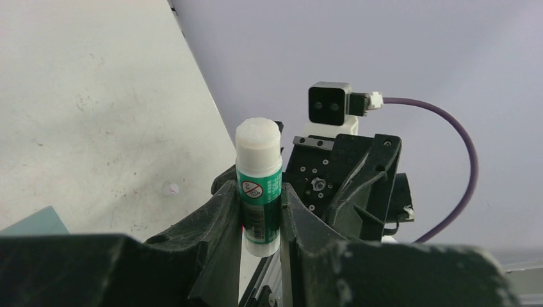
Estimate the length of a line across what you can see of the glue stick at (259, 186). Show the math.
Real span ≈ 1.8 cm
Endpoints: (238, 187), (280, 186)
Apparent span = √((280 - 238)² + (187 - 186)²) = 42 px
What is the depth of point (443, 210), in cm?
73.6
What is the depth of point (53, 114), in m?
0.356
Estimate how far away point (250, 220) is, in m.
0.102
